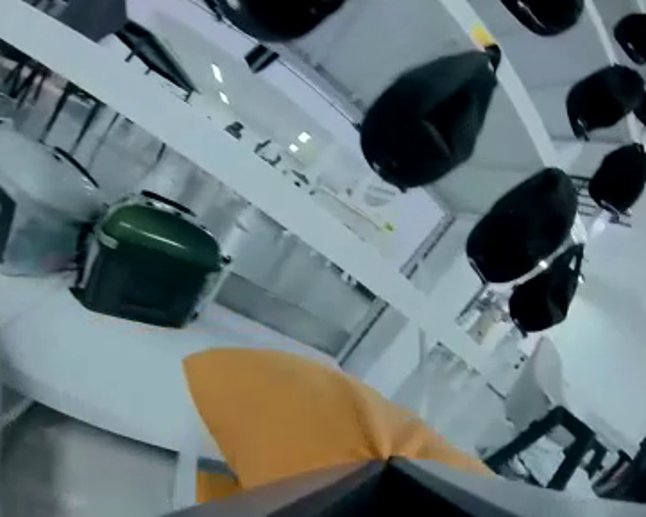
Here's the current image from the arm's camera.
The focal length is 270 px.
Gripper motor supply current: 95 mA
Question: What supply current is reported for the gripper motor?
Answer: The reported gripper motor supply current is 95 mA.

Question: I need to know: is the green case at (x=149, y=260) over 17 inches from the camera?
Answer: Yep.

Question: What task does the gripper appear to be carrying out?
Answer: The gripper appears to be handling a piece of orange fabric.

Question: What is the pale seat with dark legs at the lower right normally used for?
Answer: It is normally used for sitting.

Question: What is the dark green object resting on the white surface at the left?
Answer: A lidded container

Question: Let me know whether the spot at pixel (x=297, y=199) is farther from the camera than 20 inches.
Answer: Nope.

